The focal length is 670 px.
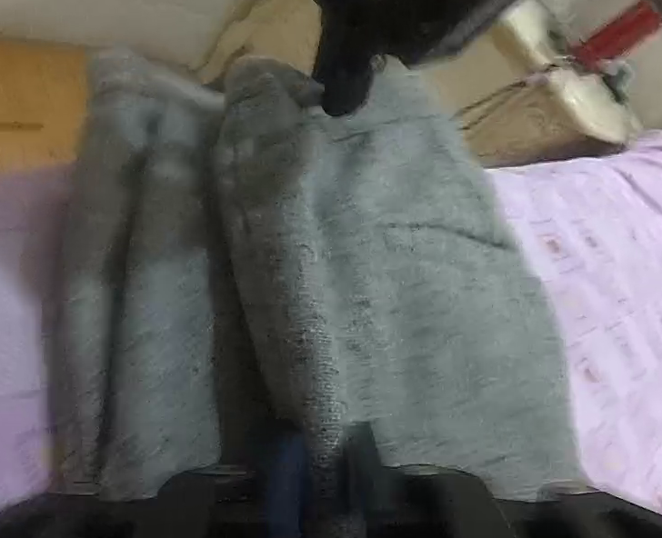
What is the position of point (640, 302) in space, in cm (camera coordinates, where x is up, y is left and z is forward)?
(-2.8, -26.6, 53.9)

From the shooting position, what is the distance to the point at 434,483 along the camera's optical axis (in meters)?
0.093

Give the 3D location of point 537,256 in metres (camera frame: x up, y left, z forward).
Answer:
(0.008, -0.136, 0.434)

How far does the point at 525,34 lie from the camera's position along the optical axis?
2.811 ft

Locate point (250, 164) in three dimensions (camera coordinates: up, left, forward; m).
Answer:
(0.029, 0.022, 0.186)

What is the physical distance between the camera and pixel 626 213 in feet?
2.175

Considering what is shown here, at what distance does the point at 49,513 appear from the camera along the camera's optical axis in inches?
3.10

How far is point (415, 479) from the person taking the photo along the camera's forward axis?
9.8cm

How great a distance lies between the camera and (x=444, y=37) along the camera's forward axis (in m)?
0.185

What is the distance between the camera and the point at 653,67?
110.7 centimetres

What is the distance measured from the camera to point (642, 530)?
0.075 meters

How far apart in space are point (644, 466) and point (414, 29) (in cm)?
31.2

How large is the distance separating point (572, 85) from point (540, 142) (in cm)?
9.1

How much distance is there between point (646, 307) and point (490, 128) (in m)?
0.434

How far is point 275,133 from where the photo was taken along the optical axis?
0.196m
